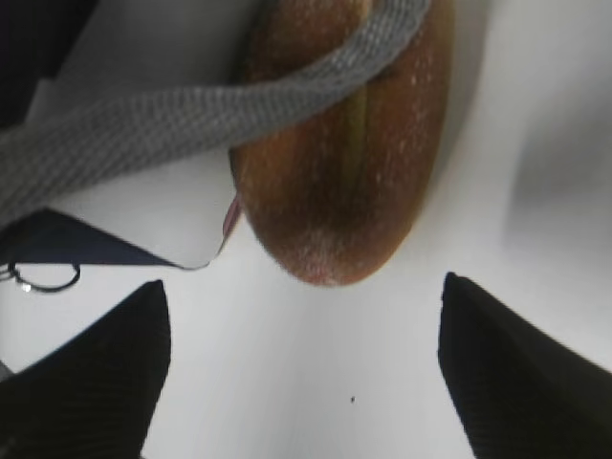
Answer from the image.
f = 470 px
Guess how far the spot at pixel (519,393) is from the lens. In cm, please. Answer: 8.1
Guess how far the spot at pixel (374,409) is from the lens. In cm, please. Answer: 19.9
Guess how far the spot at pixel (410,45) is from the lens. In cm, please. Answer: 12.6
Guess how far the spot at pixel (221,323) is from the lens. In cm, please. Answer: 25.1
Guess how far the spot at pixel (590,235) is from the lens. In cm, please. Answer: 14.7
